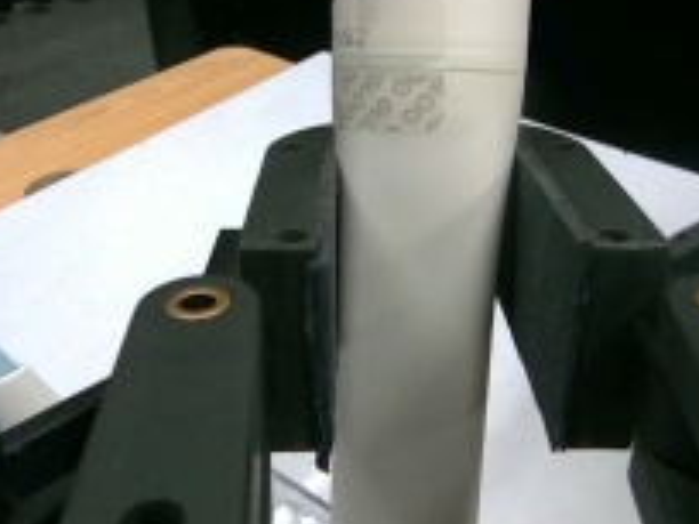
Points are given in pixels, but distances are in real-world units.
Measured point to point, point (x=477, y=285) and point (x=412, y=491) are 30 mm apart.
Along the camera's viewing axis, the white plastic tube near (x=426, y=238) is 101 mm out.
Of point (x=101, y=196) and point (x=371, y=279), the camera is farther from point (x=101, y=196).
